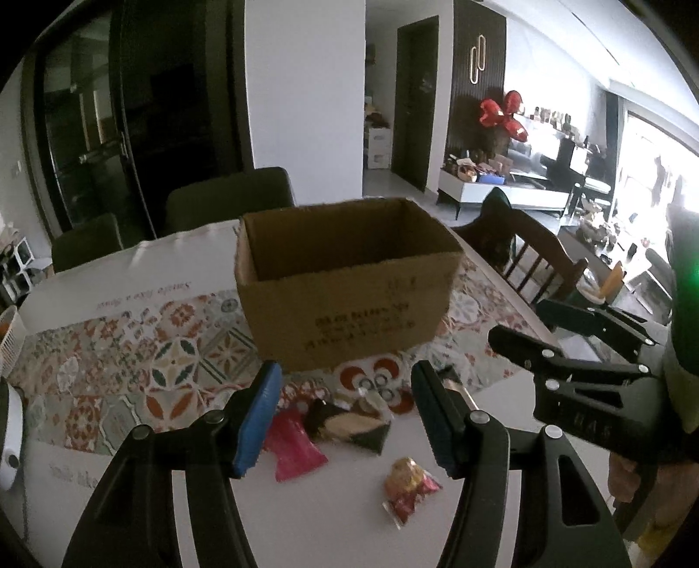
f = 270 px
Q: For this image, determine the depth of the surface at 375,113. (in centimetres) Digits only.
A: 309.3
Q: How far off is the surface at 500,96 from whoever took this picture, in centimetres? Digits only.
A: 178.1
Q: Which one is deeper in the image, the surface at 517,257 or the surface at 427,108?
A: surface at 427,108
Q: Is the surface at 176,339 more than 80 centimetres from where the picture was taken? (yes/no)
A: No.
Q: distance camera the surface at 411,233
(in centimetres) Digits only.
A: 36.4
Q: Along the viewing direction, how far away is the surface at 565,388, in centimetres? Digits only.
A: 7.8
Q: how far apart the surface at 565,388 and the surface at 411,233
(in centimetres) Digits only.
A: 31.3
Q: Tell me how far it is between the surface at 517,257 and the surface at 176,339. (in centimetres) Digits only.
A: 76.6
